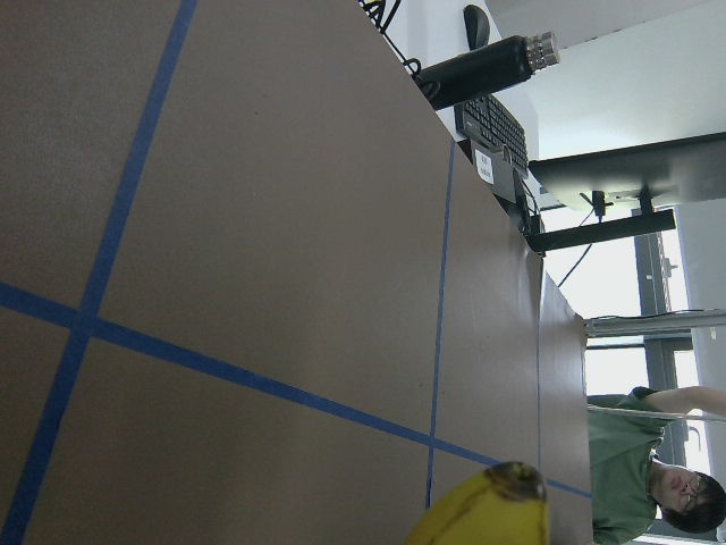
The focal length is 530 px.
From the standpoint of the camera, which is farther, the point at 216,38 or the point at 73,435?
the point at 216,38

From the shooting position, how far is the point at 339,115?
47.9cm

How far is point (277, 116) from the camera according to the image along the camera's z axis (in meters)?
0.405

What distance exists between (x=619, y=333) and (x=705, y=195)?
14.82 inches

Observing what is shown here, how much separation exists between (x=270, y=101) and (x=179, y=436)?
247 millimetres

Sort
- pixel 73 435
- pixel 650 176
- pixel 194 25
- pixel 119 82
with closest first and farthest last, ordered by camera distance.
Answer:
pixel 73 435, pixel 119 82, pixel 194 25, pixel 650 176

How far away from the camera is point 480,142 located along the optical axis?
1.092m

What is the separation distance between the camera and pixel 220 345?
0.332m

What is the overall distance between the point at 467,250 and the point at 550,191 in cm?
42.6

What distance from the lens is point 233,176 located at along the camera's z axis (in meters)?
0.358

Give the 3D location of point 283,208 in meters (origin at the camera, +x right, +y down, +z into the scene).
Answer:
(-0.060, -0.050, 0.398)

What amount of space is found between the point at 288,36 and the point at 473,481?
0.392 m

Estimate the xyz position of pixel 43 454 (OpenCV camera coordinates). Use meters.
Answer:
(-0.145, 0.082, 0.238)

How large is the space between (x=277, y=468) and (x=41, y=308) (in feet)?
0.621

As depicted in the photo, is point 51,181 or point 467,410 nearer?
point 51,181

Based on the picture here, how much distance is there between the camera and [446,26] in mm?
1047

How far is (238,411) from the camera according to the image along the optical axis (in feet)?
1.109

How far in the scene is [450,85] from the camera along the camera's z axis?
2.722 feet

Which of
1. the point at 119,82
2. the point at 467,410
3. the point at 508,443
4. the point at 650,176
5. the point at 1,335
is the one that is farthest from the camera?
the point at 650,176

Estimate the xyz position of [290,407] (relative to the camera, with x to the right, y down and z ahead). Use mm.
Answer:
(-52, 95, 380)

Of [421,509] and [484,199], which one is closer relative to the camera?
[421,509]

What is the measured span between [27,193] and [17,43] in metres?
0.072

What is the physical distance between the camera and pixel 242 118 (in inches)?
14.64
